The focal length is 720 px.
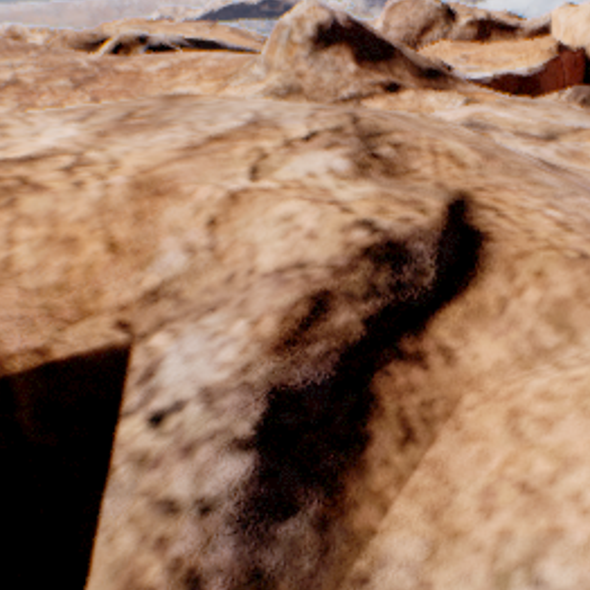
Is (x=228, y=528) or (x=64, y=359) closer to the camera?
(x=228, y=528)

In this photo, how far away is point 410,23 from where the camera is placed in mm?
59018

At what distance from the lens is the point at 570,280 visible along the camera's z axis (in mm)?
4831

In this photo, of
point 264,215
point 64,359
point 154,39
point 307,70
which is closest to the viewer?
point 64,359

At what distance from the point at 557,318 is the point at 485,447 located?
3.85 feet

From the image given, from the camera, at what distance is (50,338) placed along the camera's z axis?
4.95m

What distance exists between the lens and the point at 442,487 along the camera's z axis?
4025 mm

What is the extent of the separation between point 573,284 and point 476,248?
0.74 metres

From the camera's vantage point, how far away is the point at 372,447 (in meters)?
4.19

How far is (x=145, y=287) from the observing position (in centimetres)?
542

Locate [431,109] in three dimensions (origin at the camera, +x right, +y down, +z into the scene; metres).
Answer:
(3.81, -5.02, 20.13)

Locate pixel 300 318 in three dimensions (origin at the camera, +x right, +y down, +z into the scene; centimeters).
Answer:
(6, 17, 480)

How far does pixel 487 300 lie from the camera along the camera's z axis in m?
4.82

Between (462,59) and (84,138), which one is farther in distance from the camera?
(462,59)

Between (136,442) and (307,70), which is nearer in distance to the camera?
(136,442)

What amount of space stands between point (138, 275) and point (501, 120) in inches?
360

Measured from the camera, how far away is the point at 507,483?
12.4ft

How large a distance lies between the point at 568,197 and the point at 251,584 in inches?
162

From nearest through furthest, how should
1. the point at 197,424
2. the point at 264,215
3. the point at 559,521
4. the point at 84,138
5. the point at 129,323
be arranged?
1. the point at 559,521
2. the point at 197,424
3. the point at 129,323
4. the point at 264,215
5. the point at 84,138

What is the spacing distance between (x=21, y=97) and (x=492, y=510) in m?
22.1

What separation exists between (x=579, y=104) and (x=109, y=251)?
49.3 ft

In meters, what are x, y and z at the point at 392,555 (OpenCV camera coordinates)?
(0.53, 1.43, 3.80)

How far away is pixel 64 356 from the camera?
482cm
